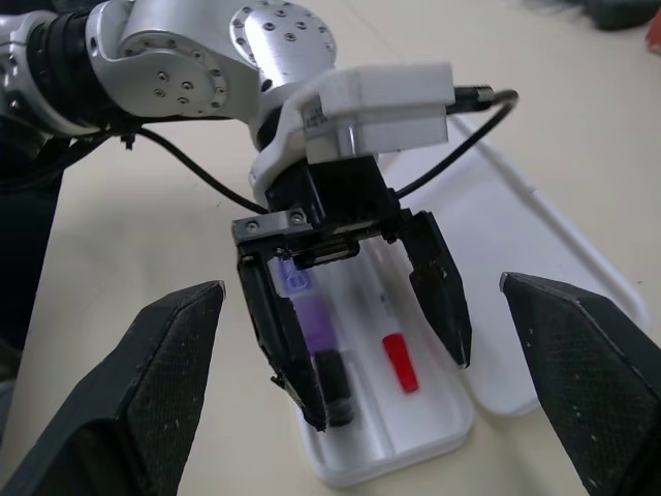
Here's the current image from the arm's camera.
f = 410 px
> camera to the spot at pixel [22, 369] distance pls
23.8 centimetres
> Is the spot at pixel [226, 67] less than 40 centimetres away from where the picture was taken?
Yes
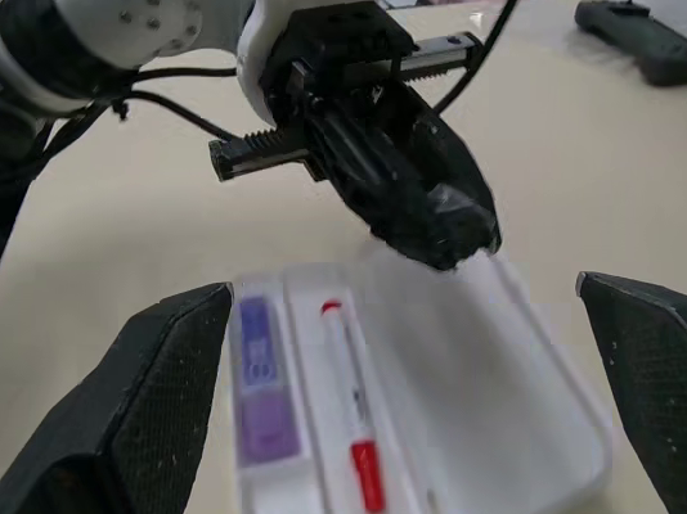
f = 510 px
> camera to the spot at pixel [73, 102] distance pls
26.3 centimetres
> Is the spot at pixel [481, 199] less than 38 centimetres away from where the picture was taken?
Yes
